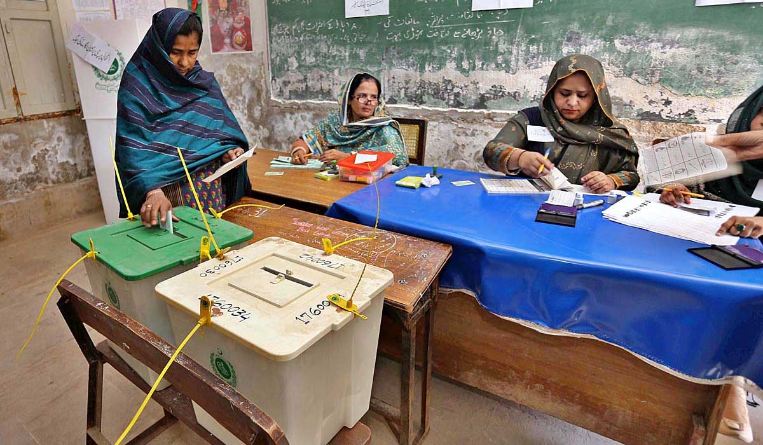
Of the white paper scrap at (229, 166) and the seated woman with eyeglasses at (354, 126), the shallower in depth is the white paper scrap.
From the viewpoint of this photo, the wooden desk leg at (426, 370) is five feet away.
